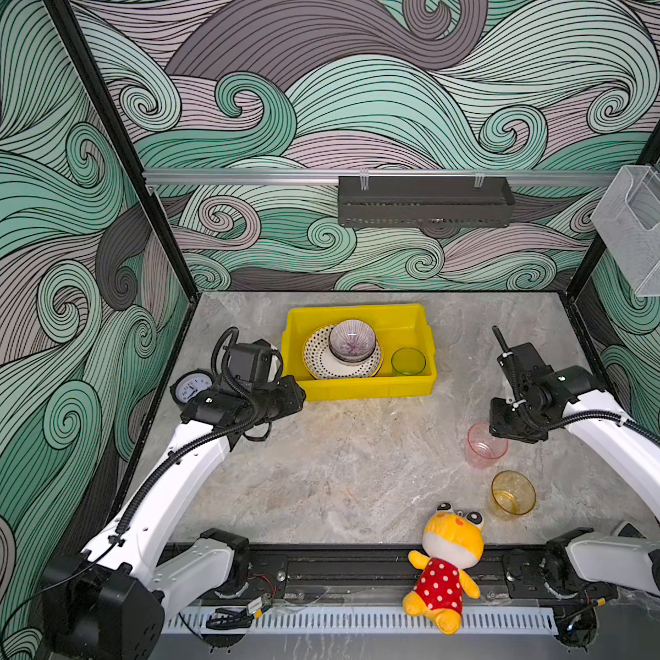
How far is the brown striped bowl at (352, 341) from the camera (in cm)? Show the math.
Edge pixels: (328, 341), (375, 341)
Physical span ≈ 11.9 cm
Span in pixels = 375 - 328 = 47 px
Focal length ≈ 400 px
Depth = focal length × physical span / span in pixels = 400 × 11.9 / 47 = 101.3 cm
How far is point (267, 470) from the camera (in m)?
0.89
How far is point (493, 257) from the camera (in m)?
1.18
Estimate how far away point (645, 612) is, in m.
0.71
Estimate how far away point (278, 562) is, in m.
0.76
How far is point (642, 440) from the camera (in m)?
0.48
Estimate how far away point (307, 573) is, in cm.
76.2
